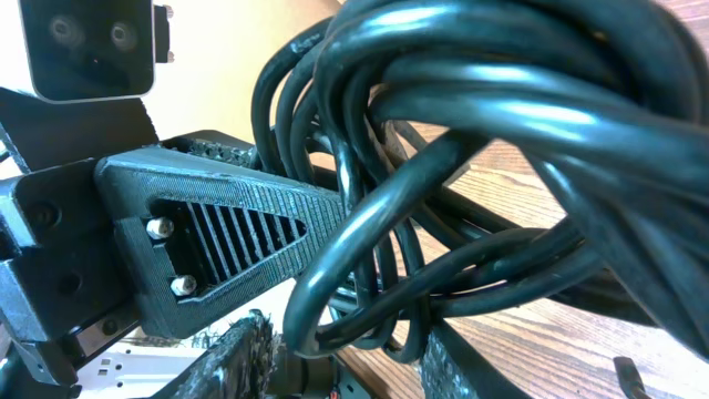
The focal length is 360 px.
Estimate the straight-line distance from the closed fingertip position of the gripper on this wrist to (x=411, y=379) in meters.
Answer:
0.461

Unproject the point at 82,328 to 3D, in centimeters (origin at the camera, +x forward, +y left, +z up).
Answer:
(11.2, 8.4, -4.1)

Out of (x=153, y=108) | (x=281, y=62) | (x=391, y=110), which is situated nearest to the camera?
(x=391, y=110)

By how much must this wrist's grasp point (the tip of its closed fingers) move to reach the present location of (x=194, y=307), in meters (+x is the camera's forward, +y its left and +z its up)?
(0.023, 0.051, -0.001)

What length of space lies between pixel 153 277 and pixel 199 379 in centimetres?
6.7

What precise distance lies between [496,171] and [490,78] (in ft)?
1.625

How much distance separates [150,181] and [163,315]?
47 mm

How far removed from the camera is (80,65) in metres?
0.111

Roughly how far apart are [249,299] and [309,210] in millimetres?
38

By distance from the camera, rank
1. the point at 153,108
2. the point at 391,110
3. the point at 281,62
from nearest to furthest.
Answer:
the point at 391,110 < the point at 281,62 < the point at 153,108

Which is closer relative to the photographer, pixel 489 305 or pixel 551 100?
pixel 551 100

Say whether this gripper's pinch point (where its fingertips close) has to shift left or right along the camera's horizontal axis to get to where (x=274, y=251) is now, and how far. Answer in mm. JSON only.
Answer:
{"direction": "left", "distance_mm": 23}

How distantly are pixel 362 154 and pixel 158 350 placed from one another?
0.441 m

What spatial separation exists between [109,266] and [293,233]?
0.204ft

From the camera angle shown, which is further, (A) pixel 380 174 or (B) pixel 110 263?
(B) pixel 110 263

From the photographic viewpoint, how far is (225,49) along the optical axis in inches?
36.32

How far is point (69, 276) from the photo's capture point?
0.107m

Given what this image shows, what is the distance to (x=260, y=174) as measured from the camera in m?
0.107

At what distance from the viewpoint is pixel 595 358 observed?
14.11 inches

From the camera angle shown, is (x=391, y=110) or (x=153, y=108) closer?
(x=391, y=110)

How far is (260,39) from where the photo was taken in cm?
96.7

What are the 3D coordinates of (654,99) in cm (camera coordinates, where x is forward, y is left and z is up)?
(5.6, -4.8, 1.6)

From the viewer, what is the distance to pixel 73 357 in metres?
0.111

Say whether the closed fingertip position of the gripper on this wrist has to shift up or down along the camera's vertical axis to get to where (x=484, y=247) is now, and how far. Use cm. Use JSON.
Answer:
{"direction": "up", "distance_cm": 2.2}

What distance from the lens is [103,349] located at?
0.118m

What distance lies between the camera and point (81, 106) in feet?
0.425

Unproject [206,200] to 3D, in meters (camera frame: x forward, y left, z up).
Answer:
(0.107, 0.043, -0.001)
